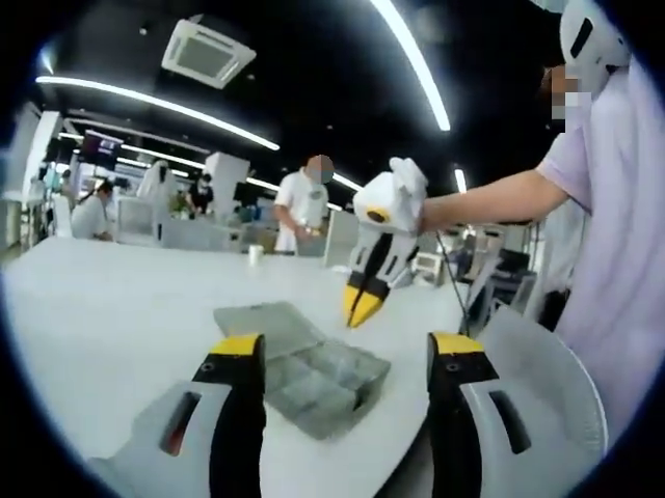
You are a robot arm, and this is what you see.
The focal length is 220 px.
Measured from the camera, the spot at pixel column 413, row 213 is twenty-four centimetres away.
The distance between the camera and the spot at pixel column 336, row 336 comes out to forty-six centimetres.
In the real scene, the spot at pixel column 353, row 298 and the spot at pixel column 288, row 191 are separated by one hundred fifty-eight centimetres, point to point.
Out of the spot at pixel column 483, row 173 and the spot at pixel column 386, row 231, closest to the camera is the spot at pixel column 386, row 231.
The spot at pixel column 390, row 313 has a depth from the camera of sixty-eight centimetres.
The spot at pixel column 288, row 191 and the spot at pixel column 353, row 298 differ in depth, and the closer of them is the spot at pixel column 353, row 298.
